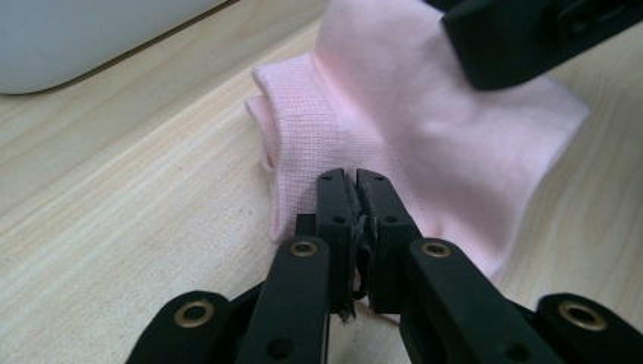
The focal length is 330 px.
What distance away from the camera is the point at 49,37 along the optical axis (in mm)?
123

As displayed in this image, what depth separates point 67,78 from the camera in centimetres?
13.7

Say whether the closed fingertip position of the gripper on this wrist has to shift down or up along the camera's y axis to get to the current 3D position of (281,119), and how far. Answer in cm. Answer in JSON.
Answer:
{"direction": "up", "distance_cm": 2.4}

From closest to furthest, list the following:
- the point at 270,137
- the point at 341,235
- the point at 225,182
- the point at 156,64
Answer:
1. the point at 341,235
2. the point at 270,137
3. the point at 225,182
4. the point at 156,64

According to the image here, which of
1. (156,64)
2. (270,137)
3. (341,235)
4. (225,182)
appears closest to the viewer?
(341,235)

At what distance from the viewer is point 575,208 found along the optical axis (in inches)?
5.17

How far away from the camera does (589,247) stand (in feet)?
0.401

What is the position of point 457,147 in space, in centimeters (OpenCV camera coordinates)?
(4.3, -1.0, 10.2)

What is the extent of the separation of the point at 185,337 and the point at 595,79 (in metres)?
0.226

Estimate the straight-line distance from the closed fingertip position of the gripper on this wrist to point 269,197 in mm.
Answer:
30

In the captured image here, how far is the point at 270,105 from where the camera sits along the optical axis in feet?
0.308

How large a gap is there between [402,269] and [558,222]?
0.094 metres

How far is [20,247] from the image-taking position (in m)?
0.104

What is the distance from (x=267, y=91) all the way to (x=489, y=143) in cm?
6.7

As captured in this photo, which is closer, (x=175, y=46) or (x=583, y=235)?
(x=583, y=235)

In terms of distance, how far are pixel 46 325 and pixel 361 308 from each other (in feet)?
0.301

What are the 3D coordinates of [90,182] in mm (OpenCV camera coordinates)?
(-83, 1, 118)

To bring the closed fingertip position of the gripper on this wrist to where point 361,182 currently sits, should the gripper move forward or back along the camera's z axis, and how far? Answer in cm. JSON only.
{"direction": "back", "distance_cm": 2.3}

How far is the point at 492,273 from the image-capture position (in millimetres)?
99

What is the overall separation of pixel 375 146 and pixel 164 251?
7.6 centimetres

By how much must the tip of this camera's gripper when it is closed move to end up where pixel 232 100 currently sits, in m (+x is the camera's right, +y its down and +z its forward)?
(-0.049, -0.042, 0.031)

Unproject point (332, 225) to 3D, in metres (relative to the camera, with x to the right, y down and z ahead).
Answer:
(0.003, 0.009, 0.071)

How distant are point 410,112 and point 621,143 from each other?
0.121m

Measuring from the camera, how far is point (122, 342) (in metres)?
0.093

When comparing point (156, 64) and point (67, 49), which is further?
point (156, 64)

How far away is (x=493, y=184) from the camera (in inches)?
3.50

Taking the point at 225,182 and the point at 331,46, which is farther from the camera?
the point at 225,182
